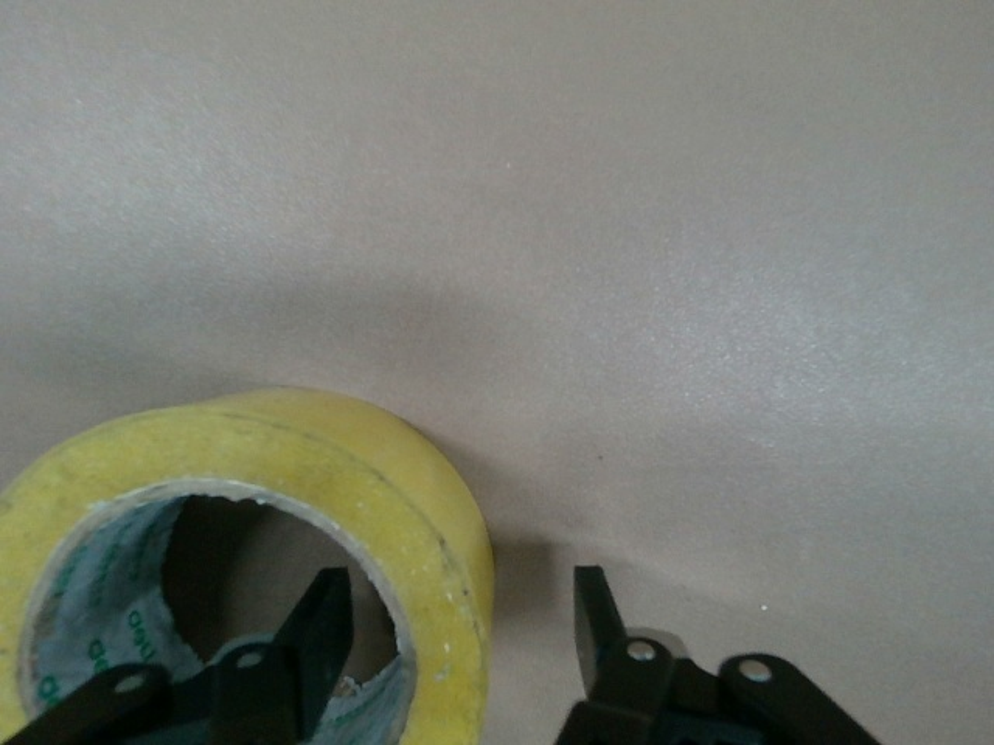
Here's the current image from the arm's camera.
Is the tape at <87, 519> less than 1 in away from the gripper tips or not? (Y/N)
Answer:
N
